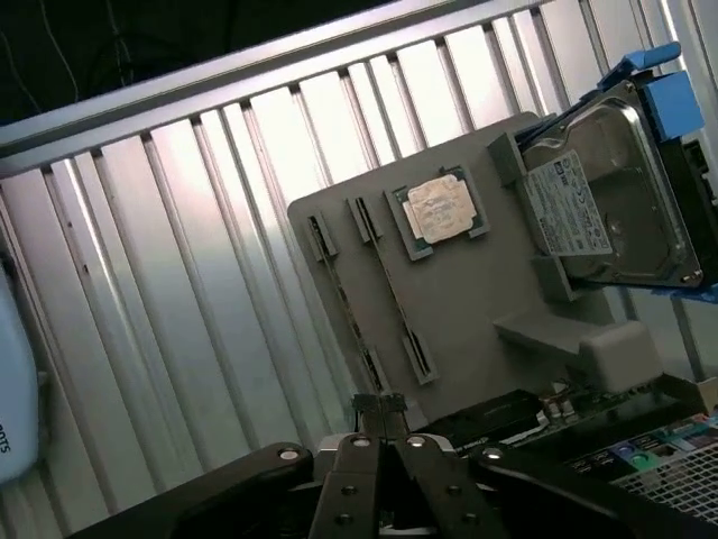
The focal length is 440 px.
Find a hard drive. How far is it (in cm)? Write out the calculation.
Pixel: (604, 210)
Opposite edges: (575, 109), (650, 286)
Apparent size = √((650 − 575)² + (286 − 109)²) = 192 px
True size ≈ 10.2 cm
Depth = focal length × true size ÷ apparent size = 440 × 10.2 ÷ 192 = 23.4 cm
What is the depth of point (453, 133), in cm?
34.1
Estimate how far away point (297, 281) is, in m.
0.34
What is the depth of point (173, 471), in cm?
33.7
